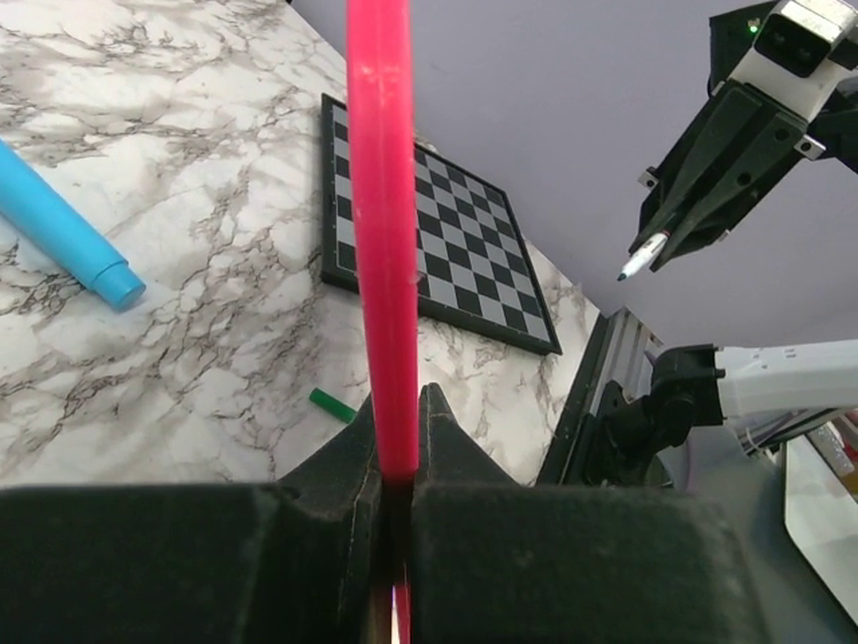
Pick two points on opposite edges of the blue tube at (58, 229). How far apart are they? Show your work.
Physical span: about 3.2 cm
Opposite edges: (40, 249), (76, 212)
Apparent span = sqrt((76 - 40)^2 + (249 - 212)^2) = 52 px
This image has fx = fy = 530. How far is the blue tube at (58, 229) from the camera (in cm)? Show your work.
Distance = focal length * physical span / apparent span = 530 * 3.2 / 52 = 32.6 cm
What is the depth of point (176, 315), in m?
0.39
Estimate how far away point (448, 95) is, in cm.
82.2
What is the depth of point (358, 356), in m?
0.47
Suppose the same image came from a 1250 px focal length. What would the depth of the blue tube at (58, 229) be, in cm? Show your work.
Distance = focal length * physical span / apparent span = 1250 * 3.2 / 52 = 76.9 cm
